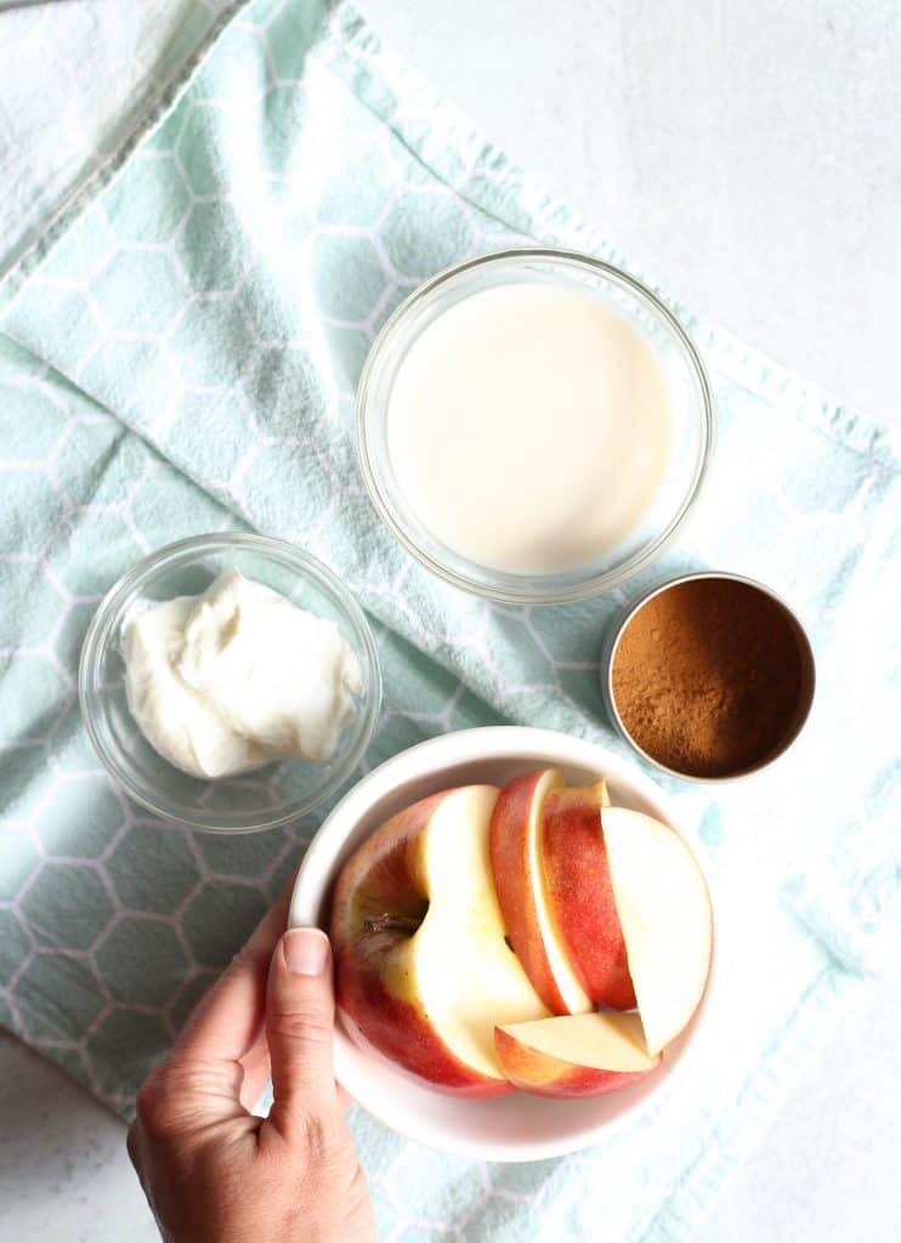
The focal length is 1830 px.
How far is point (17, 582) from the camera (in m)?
0.568
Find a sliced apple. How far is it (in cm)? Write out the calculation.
Pixel: (429, 944)
Endpoints: (417, 804), (443, 1089)
Size in the image = √((443 − 417)² + (1089 − 804)²) = 286 px
Real size ≈ 7.6 cm
Distance from the camera = focal length × real size / size in the image = 1830 × 7.6 / 286 = 48.6 cm
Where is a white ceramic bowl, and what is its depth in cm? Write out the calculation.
Pixel: (389, 1080)
Endpoints: (457, 733), (497, 1158)
Size in the image = √((497 − 457)² + (1158 − 733)²) = 427 px
Real size ≈ 11.9 cm
Distance from the camera = focal length × real size / size in the image = 1830 × 11.9 / 427 = 51.0 cm
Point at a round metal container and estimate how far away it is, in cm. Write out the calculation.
Pixel: (802, 692)
Endpoints: (602, 653), (811, 692)
Size in the image = √((811 − 602)² + (692 − 653)²) = 213 px
Real size ≈ 6.3 cm
Distance from the camera = focal length × real size / size in the image = 1830 × 6.3 / 213 = 54.1 cm
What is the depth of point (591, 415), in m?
0.548
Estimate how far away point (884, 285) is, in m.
0.584
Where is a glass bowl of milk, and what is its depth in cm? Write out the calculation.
Pixel: (533, 425)
Endpoints: (379, 335), (687, 512)
Size in the image = √((687 − 379)² + (512 − 335)²) = 355 px
Real size ≈ 10.7 cm
Distance from the camera = focal length × real size / size in the image = 1830 × 10.7 / 355 = 55.2 cm
